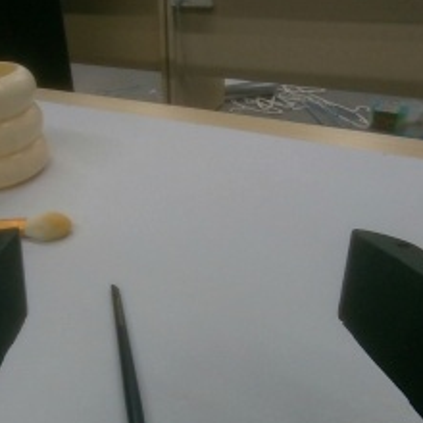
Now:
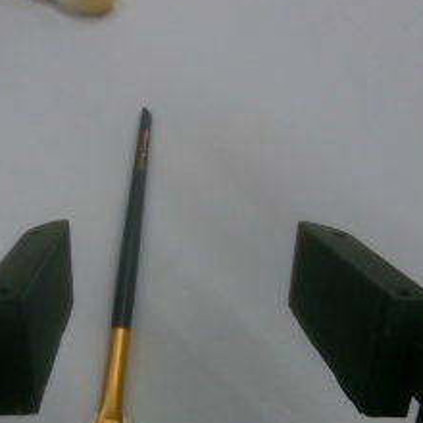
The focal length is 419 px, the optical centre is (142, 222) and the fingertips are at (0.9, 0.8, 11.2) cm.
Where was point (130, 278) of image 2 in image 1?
[135, 401]
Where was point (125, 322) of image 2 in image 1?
out of view
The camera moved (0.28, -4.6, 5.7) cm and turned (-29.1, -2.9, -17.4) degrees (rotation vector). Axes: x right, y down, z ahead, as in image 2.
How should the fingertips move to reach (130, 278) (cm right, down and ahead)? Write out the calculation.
In image 1: (135, 401)
Lens distortion: small
Without the rotation = (135, 401) rotated by (29.1, 2.9, 17.4) degrees = (138, 175)
Disparity in y = 175 − 278 = -103 px
Pixels from centre = 175 − 222 = -47 px
Depth = (focal length × move down − pixels from centre × move ahead) / disparity = (419 × (-4.6) − (-47) × 5.7) / (-103) = (-1927.4 − (-267.9)) / (-103) = -1659.5 / (-103) = 16.1 cm
Right of the camera = (x − centre x) × depth / focal length = (130 − 142) × 16.1 / 419 = -0.5 cm
Down from the camera = (y − centre y) × depth / focal length = (278 − 222) × 16.1 / 419 = 2.2 cm
From the fingertips = (right, down, depth) − fingertips = (-0.5, 2.2, 16.1) − (0.9, 0.8, 11.2) = (-1.4, 1.4, 4.9) cm
Would closing now pinch that exact spot? no
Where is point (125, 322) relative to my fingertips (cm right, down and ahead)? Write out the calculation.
In image 1: out of view, so can't triangulate
Estimated depth ≈ 15.5 cm
Right of the camera = (x − centre x) × depth / focal length = (125 − 142) × 15.5 / 419 = -0.6 cm
Down from the camera = (y − centre y) × depth / focal length = (322 − 222) × 15.5 / 419 = 3.7 cm
From the fingertips = (right, down, depth) − fingertips = (-0.6, 3.7, 15.5) − (0.9, 0.8, 11.2) = (-1.5, 2.9, 4.3) cm
Would closing now pinch that exact spot? no
